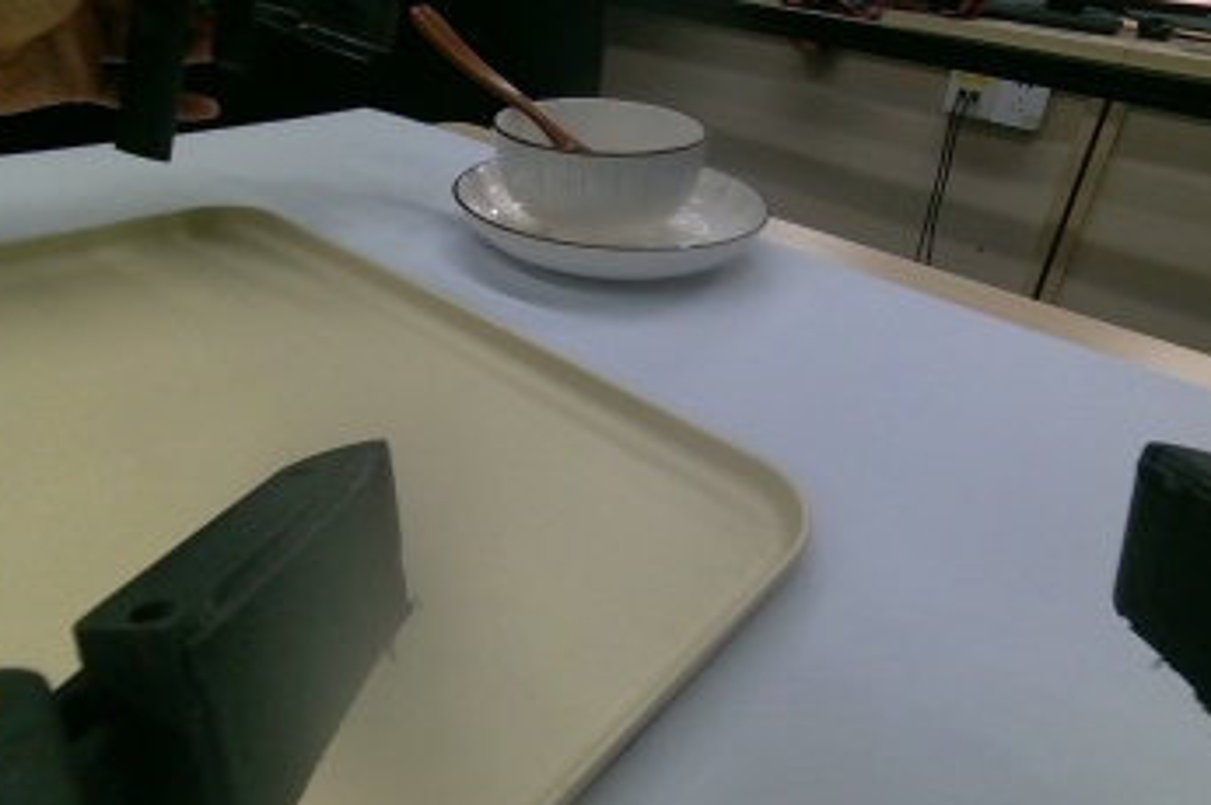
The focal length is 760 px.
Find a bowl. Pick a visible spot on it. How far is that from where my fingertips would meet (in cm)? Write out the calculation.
Where the fingertips would meet: at (748, 463), depth ~ 11.2 cm
Bowl: at (610, 190), depth ~ 37.8 cm
Ahead = object depth - fingertip depth = 37.8 - 11.2 = 26.6 cm
Right of the fingertips ~ -4.7 cm
Down from the fingertips ~ -12.0 cm
Total distance = sqrt(ahead**2 + right**2 + down**2) = sqrt(26.6**2 + (-4.7)**2 + (-12.0)**2) = 29.6 cm
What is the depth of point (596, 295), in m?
0.395
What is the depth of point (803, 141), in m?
1.549
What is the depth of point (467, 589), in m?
0.219
